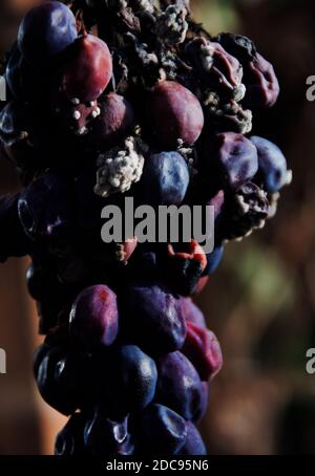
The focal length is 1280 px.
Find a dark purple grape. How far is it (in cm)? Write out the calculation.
Location: (130, 380)
Opposite edges: (130, 411), (131, 345)
Size in the image = √((131 - 130)² + (411 - 345)²) = 66 px
Physical size ≈ 1.6 cm
Depth = focal length × physical size / size in the image = 1280 × 1.6 / 66 = 31.0 cm
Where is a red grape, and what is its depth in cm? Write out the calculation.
Location: (87, 69)
Opposite edges: (79, 101), (95, 37)
Size in the image = √((95 - 79)² + (101 - 37)²) = 66 px
Physical size ≈ 1.6 cm
Depth = focal length × physical size / size in the image = 1280 × 1.6 / 66 = 31.0 cm
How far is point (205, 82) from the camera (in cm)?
31.9
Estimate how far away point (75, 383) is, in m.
0.32
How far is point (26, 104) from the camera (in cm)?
31.4
